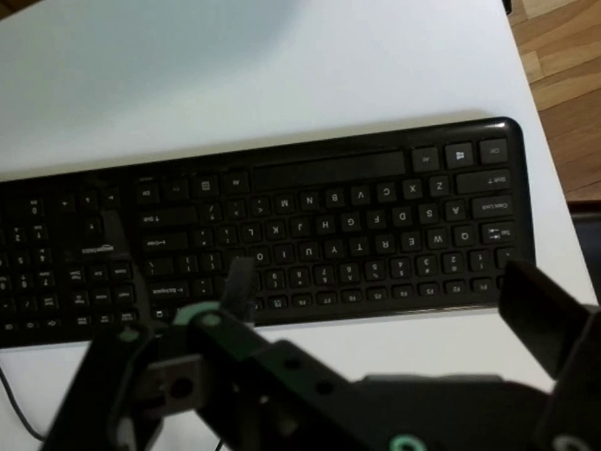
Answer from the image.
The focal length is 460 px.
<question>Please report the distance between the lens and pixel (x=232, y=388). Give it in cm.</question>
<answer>10.0 centimeters</answer>
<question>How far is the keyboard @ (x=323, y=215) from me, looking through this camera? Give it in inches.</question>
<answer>13.5 inches</answer>
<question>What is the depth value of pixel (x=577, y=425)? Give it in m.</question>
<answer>0.074 meters</answer>
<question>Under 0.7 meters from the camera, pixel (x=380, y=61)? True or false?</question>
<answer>true</answer>
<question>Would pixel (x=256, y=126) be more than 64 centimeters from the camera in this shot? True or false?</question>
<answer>false</answer>
